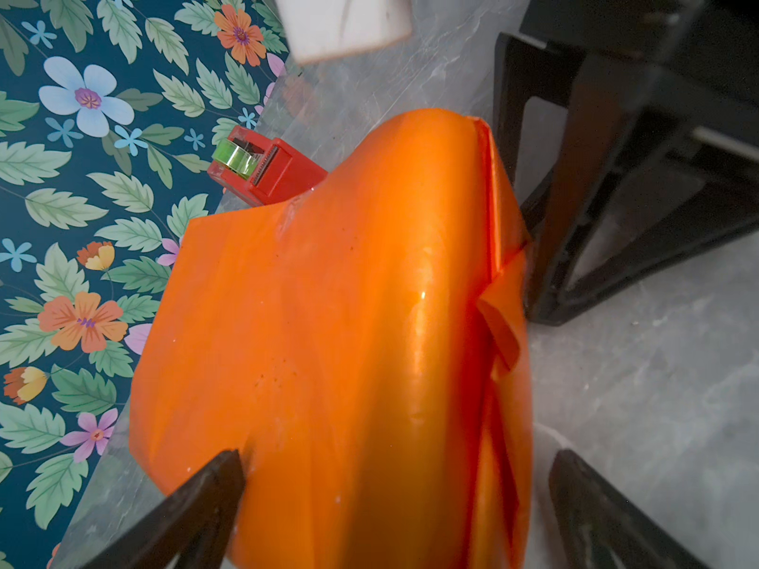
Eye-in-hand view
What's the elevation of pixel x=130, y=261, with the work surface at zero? Its height is 5.9 cm.
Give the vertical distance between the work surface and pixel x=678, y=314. It's 0.0 cm up.
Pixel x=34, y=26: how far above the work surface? It's 24.6 cm up.
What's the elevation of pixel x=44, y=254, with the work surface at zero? Its height is 13.5 cm.
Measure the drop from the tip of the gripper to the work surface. The drop is 5.6 cm.
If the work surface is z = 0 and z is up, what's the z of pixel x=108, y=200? Its height is 10.9 cm.
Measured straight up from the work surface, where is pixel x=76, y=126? It's 17.2 cm up.
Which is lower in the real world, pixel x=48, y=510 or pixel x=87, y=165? It's pixel x=48, y=510.
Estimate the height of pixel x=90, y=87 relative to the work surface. It's 18.1 cm up.
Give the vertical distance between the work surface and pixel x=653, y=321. Its height is 0.0 cm.
